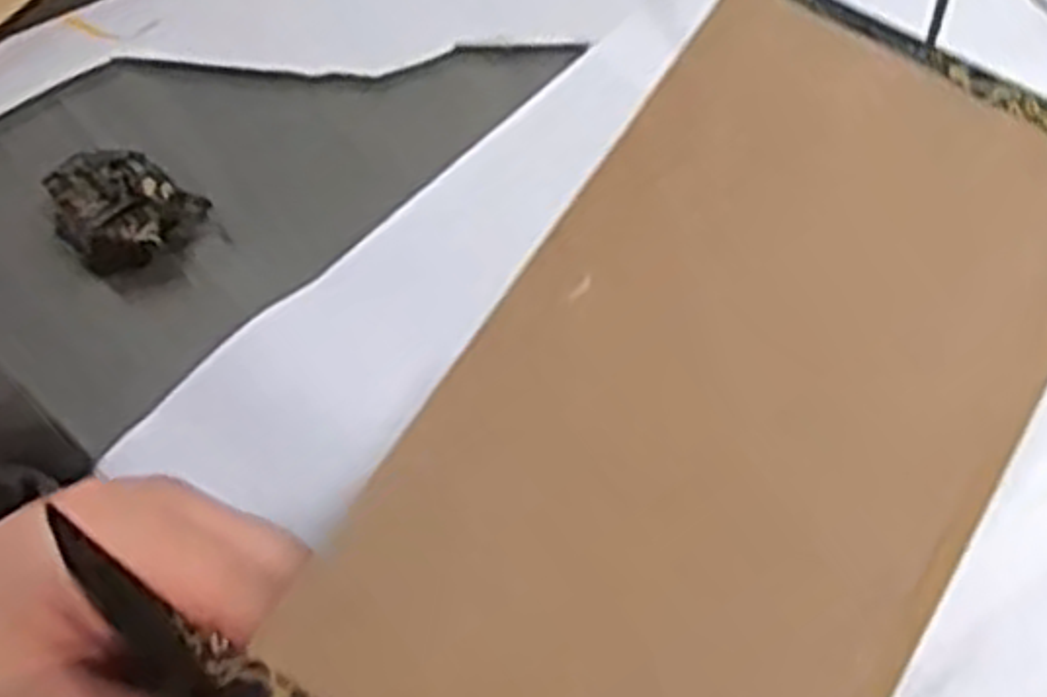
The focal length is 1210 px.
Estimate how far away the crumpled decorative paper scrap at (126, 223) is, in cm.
53.8
